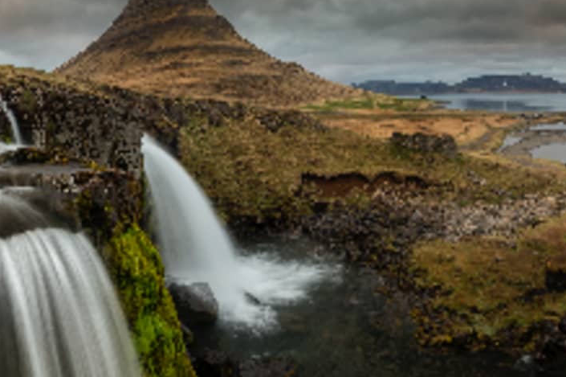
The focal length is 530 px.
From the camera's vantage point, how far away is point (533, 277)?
24.9 meters

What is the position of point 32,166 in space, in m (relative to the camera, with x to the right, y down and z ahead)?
(-6.86, -0.57, 14.61)

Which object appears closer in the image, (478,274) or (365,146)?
(478,274)

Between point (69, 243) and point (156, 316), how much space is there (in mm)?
2686

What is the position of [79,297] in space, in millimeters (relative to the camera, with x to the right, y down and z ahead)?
(-3997, 2164, 10324)

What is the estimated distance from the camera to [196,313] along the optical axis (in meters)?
22.2

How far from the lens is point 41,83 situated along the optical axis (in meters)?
40.9

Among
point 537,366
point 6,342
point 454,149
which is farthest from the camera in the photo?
point 454,149

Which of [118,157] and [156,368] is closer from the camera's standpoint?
[156,368]

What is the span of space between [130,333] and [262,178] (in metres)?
31.1

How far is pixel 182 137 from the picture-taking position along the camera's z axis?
46.8 m

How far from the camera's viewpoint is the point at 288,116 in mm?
60910

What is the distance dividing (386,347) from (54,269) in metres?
14.1

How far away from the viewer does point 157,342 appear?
11.8m

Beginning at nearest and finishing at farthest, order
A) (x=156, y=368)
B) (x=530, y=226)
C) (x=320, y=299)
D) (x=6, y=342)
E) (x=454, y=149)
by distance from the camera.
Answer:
(x=6, y=342) < (x=156, y=368) < (x=320, y=299) < (x=530, y=226) < (x=454, y=149)

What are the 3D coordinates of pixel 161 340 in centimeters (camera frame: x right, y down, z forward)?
(-278, 350, 1196)

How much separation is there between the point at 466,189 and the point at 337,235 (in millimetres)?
16158

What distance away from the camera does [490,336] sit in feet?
68.0

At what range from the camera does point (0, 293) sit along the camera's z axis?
9.41m

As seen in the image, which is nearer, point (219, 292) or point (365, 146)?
point (219, 292)

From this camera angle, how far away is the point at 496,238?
30.7 metres

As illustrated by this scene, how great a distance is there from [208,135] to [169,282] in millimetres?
26289

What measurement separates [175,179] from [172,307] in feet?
58.2
